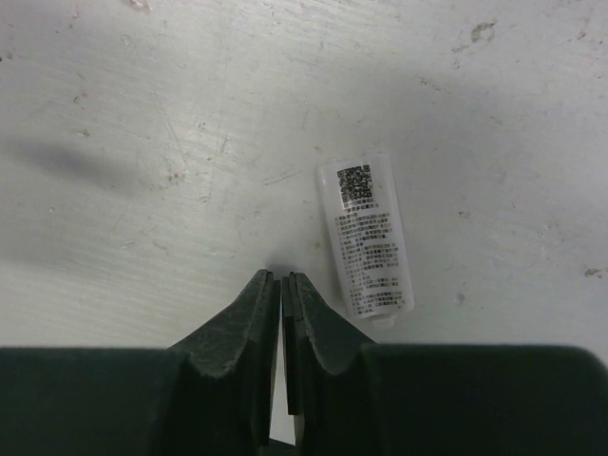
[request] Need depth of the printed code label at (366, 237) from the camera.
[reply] The camera depth at the printed code label at (366, 237) is 145 millimetres.
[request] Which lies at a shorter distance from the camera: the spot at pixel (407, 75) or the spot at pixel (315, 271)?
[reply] Between the spot at pixel (407, 75) and the spot at pixel (315, 271), the lens is nearest to the spot at pixel (407, 75).
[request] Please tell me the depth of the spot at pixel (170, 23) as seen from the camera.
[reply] In camera coordinates, the spot at pixel (170, 23) has a depth of 123 millimetres.
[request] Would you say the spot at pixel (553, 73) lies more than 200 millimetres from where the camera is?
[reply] no
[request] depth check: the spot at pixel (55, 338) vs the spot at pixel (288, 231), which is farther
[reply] Checking the spot at pixel (55, 338) against the spot at pixel (288, 231), the farther from the camera turns out to be the spot at pixel (55, 338).
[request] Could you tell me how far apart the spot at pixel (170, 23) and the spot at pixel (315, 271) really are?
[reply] Measured in 3D, the distance from the spot at pixel (170, 23) to the spot at pixel (315, 271) is 94 millimetres.
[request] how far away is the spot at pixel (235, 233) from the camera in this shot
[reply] Along the camera's viewing axis, the spot at pixel (235, 233) is 148 millimetres out.
